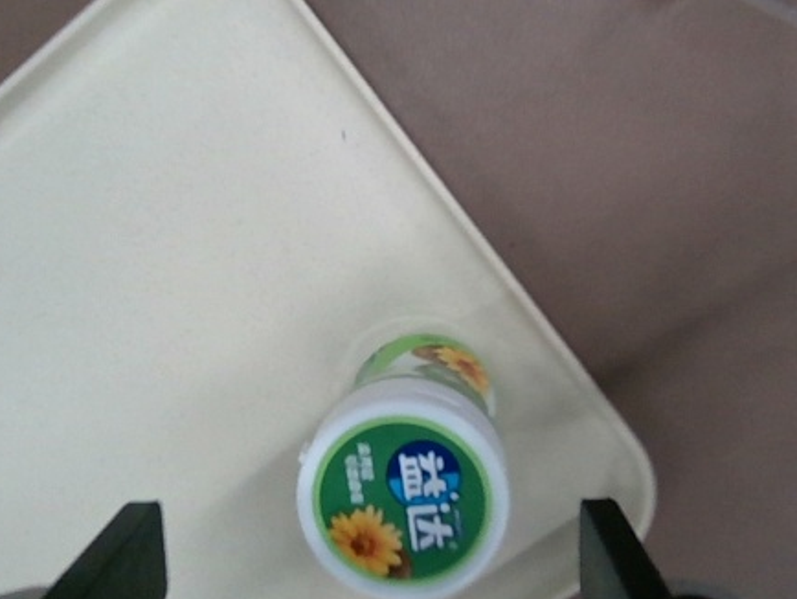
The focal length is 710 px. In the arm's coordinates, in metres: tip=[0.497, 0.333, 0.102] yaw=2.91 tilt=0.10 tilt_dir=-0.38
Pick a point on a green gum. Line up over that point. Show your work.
Green gum: pixel (403, 487)
Where the gripper would land: (389, 477)
Error right in the image ≈ 0.003 m
Error up in the image ≈ -0.002 m
Image right, in the arm's axes = (cos(yaw), sin(yaw)) = (cos(2.91), sin(2.91)) = (-0.973, 0.230)
Image up, in the arm's axes = (-sin(yaw), cos(yaw)) = (-0.230, -0.973)
Move = error right × image right + error up × image up = 0.003 × (-0.973, 0.230) + (-0.002) × (-0.230, -0.973) = (-0.002, 0.003) m
Target = tip + move = (0.497, 0.333) + (-0.002, 0.003) = (0.495, 0.336) m
Length of the move = √((-0.002)² + 0.003²) = 0.004 m
Already lined up (within 0.02 m)? 0.004 < 0.02, so yes
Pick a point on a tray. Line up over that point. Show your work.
Tray: pixel (105, 300)
Where the gripper would land: (389, 477)
Error right in the image ≈ -0.121 m
Error up in the image ≈ 0.029 m
Image right, in the arm's axes = (cos(yaw), sin(yaw)) = (cos(2.91), sin(2.91)) = (-0.973, 0.230)
Image up, in the arm's axes = (-sin(yaw), cos(yaw)) = (-0.230, -0.973)
Move = error right × image right + error up × image up = -0.121 × (-0.973, 0.230) + 0.029 × (-0.230, -0.973) = (0.111, -0.056) m
Target = tip + move = (0.497, 0.333) + (0.111, -0.056) = (0.608, 0.277) m
Length of the move = √(0.111² + (-0.056)²) = 0.124 m
Already lined up (within 0.02 m)? 0.124 ≥ 0.02, so no
